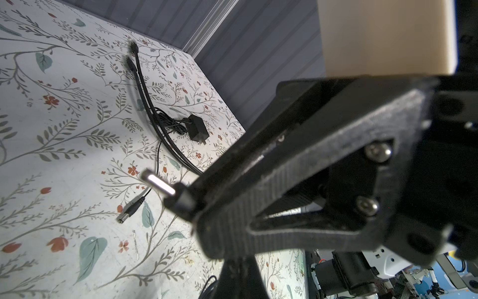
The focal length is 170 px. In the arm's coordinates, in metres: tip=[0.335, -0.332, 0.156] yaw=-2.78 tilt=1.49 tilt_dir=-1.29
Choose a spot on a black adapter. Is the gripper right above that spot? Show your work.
Black adapter: at (196, 127)
Where the gripper would land: (237, 246)
Gap right in the picture ≈ -0.017 m
Gap up in the picture ≈ 0.269 m
Picture right, in the arm's axes = (cos(yaw), sin(yaw)) = (cos(-2.78), sin(-2.78)) = (-0.935, -0.354)
Picture up, in the arm's axes = (-sin(yaw), cos(yaw)) = (0.354, -0.935)
Move = gap right × picture right + gap up × picture up = -0.017 × (-0.935, -0.354) + 0.269 × (0.354, -0.935) = (0.111, -0.245) m
Target = tip + move = (0.335, -0.332) + (0.111, -0.245) = (0.446, -0.577) m
Length of the move = √(0.111² + (-0.245)²) = 0.269 m
Lined up (within 0.02 m)? 0.269 ≥ 0.02, so no
